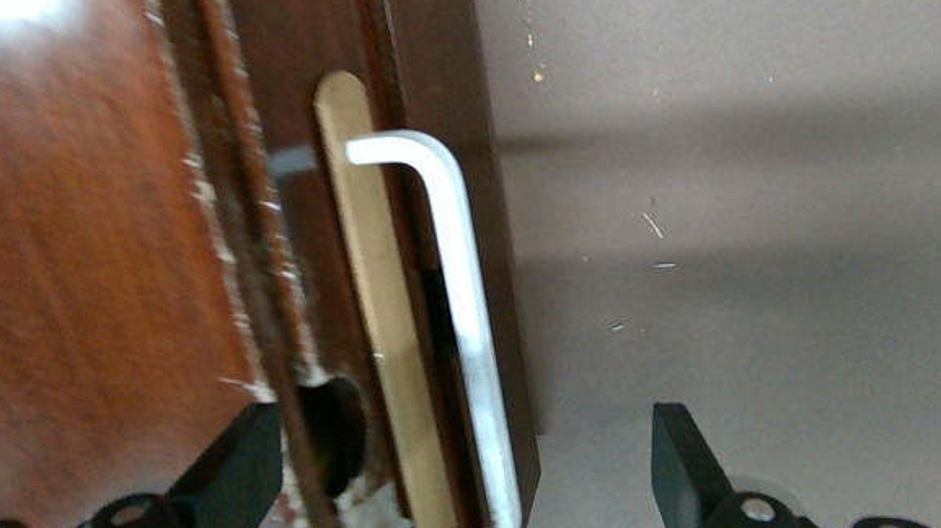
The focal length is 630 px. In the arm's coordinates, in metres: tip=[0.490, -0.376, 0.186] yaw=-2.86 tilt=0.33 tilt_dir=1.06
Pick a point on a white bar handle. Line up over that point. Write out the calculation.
White bar handle: at (462, 320)
Going straight down, the gripper lands at: (571, 183)
Error right in the image ≈ -0.013 m
Error up in the image ≈ 0.005 m, ignoring height (the point only appears below the landing spot because of the viewpoint)
Image right, in the arm's axes = (cos(yaw), sin(yaw)) = (cos(-2.86), sin(-2.86)) = (-0.961, -0.278)
Image up, in the arm's axes = (-sin(yaw), cos(yaw)) = (0.278, -0.961)
Move = error right × image right + error up × image up = -0.013 × (-0.961, -0.278) + 0.005 × (0.278, -0.961) = (0.014, -0.001) m
Goal = tip + move = (0.490, -0.376) + (0.014, -0.001) = (0.504, -0.377) m
Length of the move = √(0.014² + (-0.001)²) = 0.014 m
Already lined up (within 0.02 m)? 0.014 < 0.02, so yes
